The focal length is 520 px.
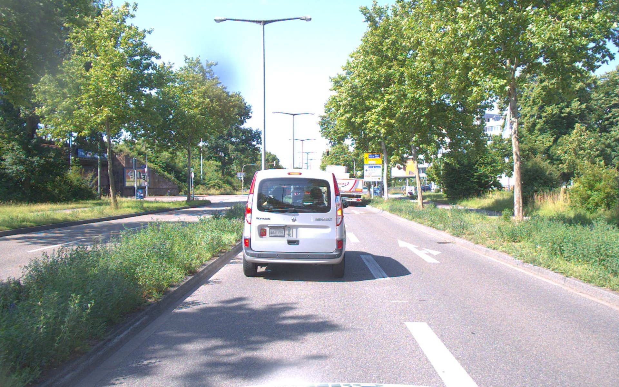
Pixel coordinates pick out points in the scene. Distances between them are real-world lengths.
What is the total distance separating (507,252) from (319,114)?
158 ft

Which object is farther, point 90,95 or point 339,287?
point 90,95

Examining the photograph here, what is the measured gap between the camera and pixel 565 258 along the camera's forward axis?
984cm

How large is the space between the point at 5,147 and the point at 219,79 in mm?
19176

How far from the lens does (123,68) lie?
2658 centimetres

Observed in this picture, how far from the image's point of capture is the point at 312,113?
65623 mm

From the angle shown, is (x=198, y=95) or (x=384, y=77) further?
(x=198, y=95)

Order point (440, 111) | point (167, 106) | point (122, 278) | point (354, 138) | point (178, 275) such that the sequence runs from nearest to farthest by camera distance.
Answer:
point (122, 278) < point (178, 275) < point (440, 111) < point (167, 106) < point (354, 138)

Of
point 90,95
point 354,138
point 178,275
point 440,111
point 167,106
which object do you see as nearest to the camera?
point 178,275

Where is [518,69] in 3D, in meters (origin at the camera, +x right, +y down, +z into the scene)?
(6.14, -3.47, 15.66)

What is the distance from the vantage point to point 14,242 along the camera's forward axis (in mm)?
14476

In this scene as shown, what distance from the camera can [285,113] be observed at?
6537cm

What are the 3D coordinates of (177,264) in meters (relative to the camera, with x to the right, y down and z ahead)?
(-2.08, 1.09, 7.94)

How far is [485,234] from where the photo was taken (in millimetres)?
14771

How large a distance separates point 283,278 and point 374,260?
2845mm

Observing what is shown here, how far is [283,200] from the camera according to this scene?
1006 centimetres

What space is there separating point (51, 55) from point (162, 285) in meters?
12.6

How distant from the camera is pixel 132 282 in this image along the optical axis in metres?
5.94

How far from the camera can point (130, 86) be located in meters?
29.7

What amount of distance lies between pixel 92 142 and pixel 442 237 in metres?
36.2

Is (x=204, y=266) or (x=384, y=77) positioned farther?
(x=384, y=77)

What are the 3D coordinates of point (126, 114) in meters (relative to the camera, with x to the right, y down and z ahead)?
(-10.97, -4.22, 30.34)

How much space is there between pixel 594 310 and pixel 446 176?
41902mm
